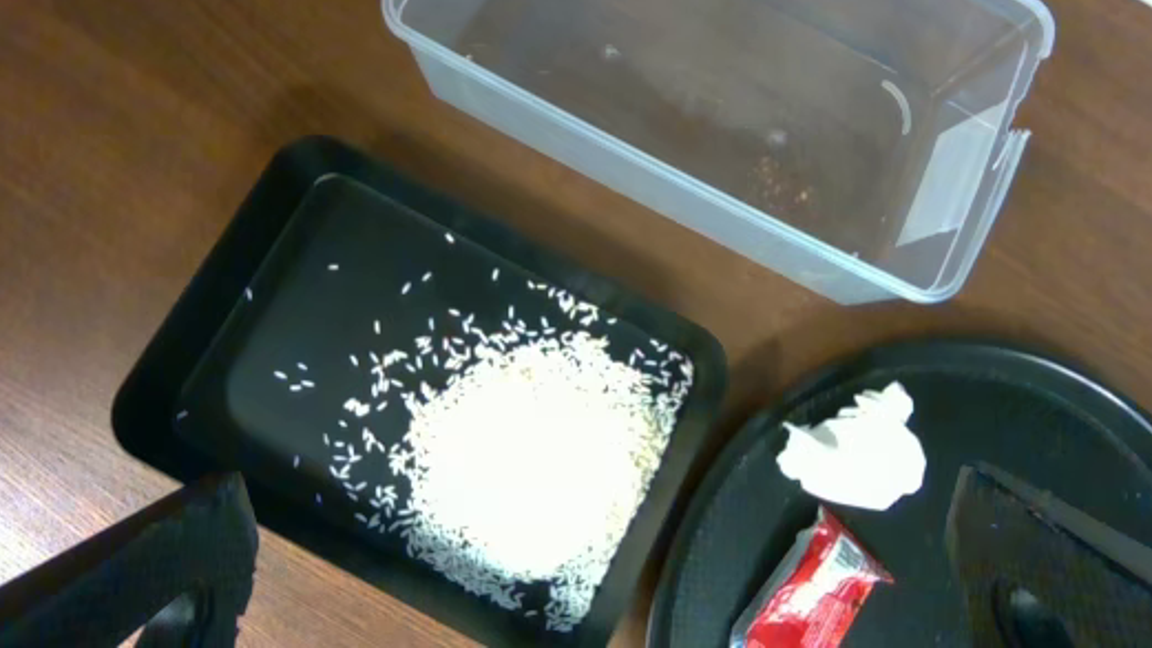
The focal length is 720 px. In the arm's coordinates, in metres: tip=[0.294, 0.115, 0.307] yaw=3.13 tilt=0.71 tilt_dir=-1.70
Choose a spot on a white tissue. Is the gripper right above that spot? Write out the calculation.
White tissue: pixel (854, 458)
Where the gripper would land: (550, 448)
Gap right in the image ≈ 0.160 m
Gap up in the image ≈ -0.004 m
Image right, in the arm's axes = (cos(yaw), sin(yaw)) = (cos(3.13), sin(3.13)) = (-1.000, 0.012)
Image up, in the arm's axes = (-sin(yaw), cos(yaw)) = (-0.012, -1.000)
Move = gap right × image right + gap up × image up = 0.160 × (-1.000, 0.012) + (-0.004) × (-0.012, -1.000) = (-0.160, 0.006) m
Goal = tip + move = (0.294, 0.115) + (-0.160, 0.006) = (0.134, 0.121) m
Distance to move = √((-0.160)² + 0.006²) = 0.160 m
Lined up (within 0.02 m)? 0.160 ≥ 0.02, so no
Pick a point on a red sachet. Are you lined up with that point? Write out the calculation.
Red sachet: pixel (805, 607)
Where the gripper would land: (550, 448)
Gap right in the image ≈ 0.139 m
Gap up in the image ≈ -0.082 m
Image right, in the arm's axes = (cos(yaw), sin(yaw)) = (cos(3.13), sin(3.13)) = (-1.000, 0.012)
Image up, in the arm's axes = (-sin(yaw), cos(yaw)) = (-0.012, -1.000)
Move = gap right × image right + gap up × image up = 0.139 × (-1.000, 0.012) + (-0.082) × (-0.012, -1.000) = (-0.138, 0.084) m
Goal = tip + move = (0.294, 0.115) + (-0.138, 0.084) = (0.156, 0.199) m
Distance to move = √((-0.138)² + 0.084²) = 0.162 m
Lined up (within 0.02 m)? 0.162 ≥ 0.02, so no
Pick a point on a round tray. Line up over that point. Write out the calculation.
Round tray: pixel (1016, 414)
Where the gripper would land: (550, 448)
Gap right in the image ≈ 0.280 m
Gap up in the image ≈ 0.020 m
Image right, in the arm's axes = (cos(yaw), sin(yaw)) = (cos(3.13), sin(3.13)) = (-1.000, 0.012)
Image up, in the arm's axes = (-sin(yaw), cos(yaw)) = (-0.012, -1.000)
Move = gap right × image right + gap up × image up = 0.280 × (-1.000, 0.012) + 0.020 × (-0.012, -1.000) = (-0.280, -0.017) m
Goal = tip + move = (0.294, 0.115) + (-0.280, -0.017) = (0.014, 0.098) m
Distance to move = √((-0.280)² + (-0.017)²) = 0.281 m
Lined up before moving (within 0.02 m)? 0.281 ≥ 0.02, so no
